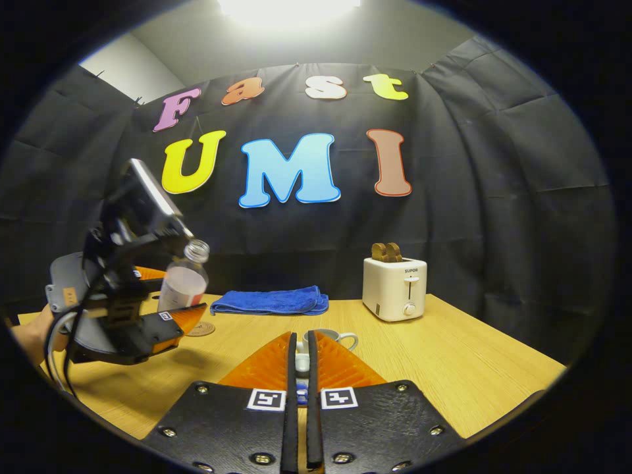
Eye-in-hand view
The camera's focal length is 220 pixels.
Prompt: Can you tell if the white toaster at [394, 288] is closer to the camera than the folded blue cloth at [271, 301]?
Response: Yes

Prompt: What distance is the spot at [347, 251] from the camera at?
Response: 68.7 cm

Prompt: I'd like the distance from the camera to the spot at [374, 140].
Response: 70.3 cm

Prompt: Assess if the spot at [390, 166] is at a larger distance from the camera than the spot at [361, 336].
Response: Yes

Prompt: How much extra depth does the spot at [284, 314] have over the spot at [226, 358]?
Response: 25.5 cm

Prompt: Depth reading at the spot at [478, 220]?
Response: 59.3 cm

